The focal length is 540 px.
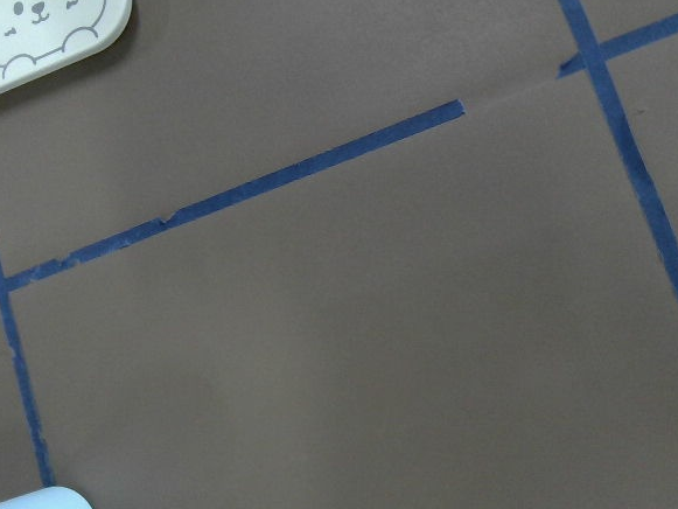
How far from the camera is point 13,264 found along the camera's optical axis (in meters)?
0.364

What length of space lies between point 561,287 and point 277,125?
0.188 metres

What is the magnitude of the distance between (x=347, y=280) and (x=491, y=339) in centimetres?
8.7

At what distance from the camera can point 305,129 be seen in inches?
12.74

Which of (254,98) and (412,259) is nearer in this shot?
(412,259)

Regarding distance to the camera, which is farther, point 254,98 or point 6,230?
point 6,230

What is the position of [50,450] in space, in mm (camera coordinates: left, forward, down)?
(189, 353, 128)

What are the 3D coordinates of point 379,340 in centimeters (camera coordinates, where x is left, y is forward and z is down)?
(-2.3, 31.1, 4.9)

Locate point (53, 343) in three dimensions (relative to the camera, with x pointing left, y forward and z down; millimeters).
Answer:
(189, 355, 59)

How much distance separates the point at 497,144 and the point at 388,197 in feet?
0.221

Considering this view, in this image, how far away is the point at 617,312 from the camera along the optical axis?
0.285m

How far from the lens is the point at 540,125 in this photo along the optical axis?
0.296 m

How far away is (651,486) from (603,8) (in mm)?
252

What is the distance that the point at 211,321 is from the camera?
33.2 cm

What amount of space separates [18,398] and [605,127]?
399mm

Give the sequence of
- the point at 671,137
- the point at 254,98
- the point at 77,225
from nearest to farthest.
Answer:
the point at 671,137 < the point at 254,98 < the point at 77,225

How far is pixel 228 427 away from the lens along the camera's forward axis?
12.91 inches

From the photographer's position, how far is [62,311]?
354 mm

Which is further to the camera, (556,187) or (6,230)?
(6,230)

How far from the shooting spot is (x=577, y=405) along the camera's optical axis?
0.944 ft

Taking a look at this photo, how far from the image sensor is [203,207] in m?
0.336

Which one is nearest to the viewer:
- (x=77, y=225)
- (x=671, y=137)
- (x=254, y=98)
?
(x=671, y=137)

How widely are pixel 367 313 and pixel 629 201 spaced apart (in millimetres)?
152
